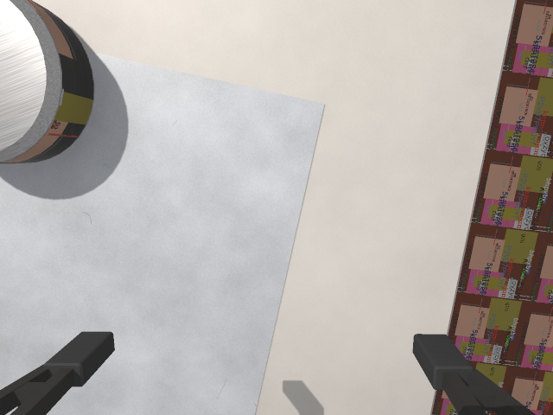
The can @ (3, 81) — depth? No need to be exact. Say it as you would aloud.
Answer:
seventeen centimetres
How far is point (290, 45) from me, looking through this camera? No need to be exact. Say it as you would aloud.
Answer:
nineteen centimetres
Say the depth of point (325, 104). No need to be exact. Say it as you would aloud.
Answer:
nineteen centimetres
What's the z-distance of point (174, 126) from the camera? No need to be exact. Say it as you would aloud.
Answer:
twenty centimetres
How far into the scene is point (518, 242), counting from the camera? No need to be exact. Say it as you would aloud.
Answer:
one hundred three centimetres
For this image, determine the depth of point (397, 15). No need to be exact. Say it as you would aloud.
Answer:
eighteen centimetres
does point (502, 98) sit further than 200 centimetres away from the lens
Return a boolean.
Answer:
false
